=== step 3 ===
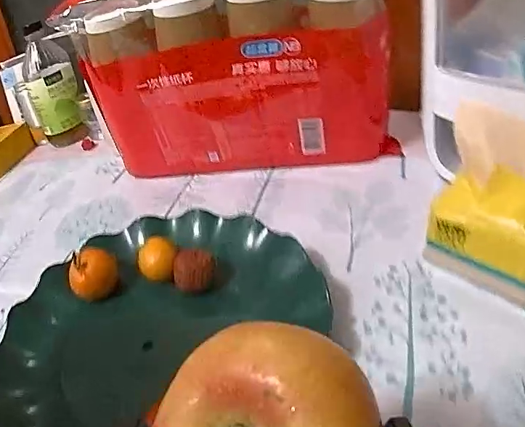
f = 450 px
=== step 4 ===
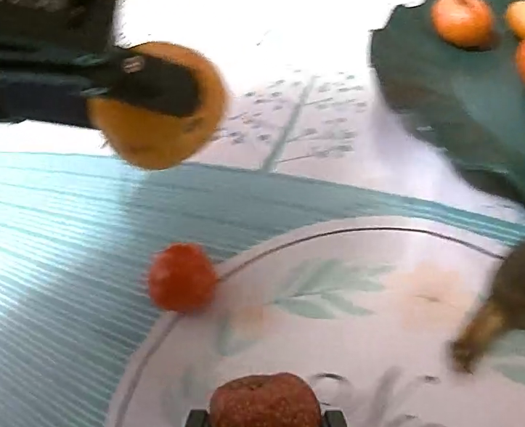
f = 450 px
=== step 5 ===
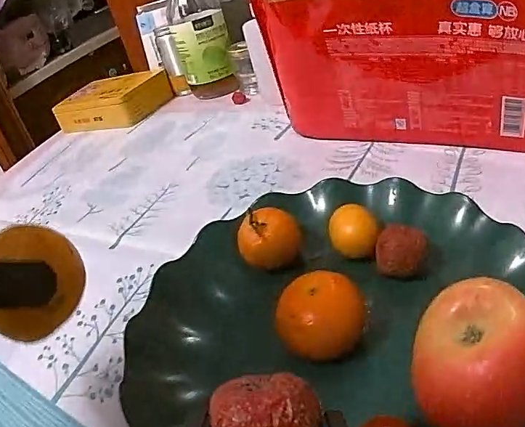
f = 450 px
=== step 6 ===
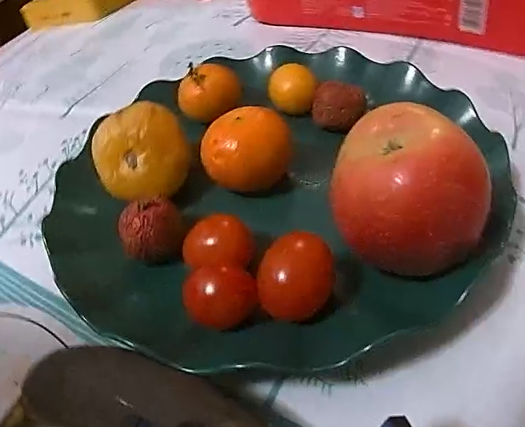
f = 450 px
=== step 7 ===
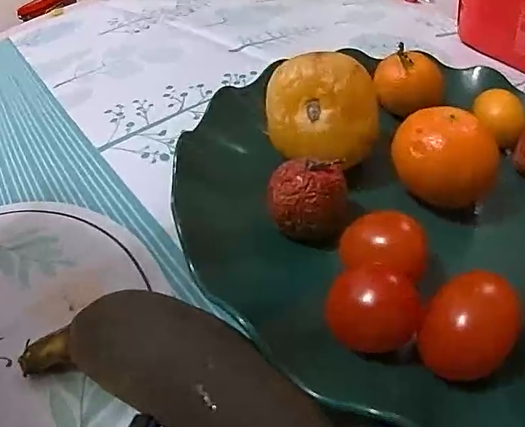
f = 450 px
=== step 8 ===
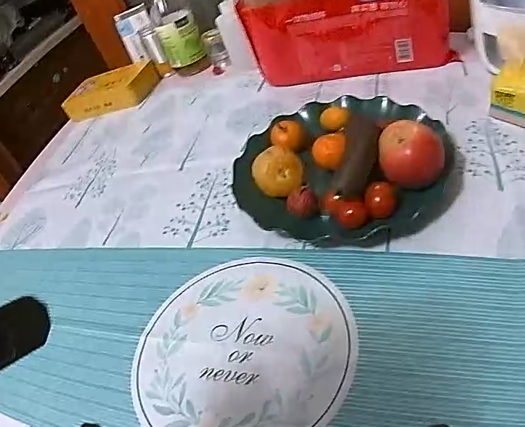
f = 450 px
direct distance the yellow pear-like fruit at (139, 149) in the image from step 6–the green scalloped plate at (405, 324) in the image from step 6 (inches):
5.7
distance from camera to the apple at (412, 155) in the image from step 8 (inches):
15.6
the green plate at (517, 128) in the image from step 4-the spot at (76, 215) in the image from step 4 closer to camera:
green plate at (517, 128) in the image from step 4
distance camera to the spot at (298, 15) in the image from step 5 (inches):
13.2
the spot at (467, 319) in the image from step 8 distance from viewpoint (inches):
12.6
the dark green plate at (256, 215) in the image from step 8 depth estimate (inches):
17.3
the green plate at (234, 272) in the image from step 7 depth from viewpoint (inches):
5.5
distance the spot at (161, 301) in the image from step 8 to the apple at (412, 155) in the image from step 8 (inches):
11.0
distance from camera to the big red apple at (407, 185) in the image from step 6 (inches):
5.9
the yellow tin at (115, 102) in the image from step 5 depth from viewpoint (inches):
22.8
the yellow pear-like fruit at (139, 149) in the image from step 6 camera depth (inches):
8.3
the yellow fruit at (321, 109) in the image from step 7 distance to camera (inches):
6.9
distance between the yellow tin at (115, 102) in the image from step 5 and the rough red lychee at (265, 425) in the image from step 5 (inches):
22.2
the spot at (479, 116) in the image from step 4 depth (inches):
8.4
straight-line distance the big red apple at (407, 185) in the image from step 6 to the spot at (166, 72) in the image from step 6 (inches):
11.1
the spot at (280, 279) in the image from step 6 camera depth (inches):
6.3
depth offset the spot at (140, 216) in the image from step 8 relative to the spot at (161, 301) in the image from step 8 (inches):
4.4
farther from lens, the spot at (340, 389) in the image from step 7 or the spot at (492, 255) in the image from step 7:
spot at (492, 255) in the image from step 7
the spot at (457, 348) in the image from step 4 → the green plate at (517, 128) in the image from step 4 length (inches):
5.2
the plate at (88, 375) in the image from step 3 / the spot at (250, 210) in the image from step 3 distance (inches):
8.0
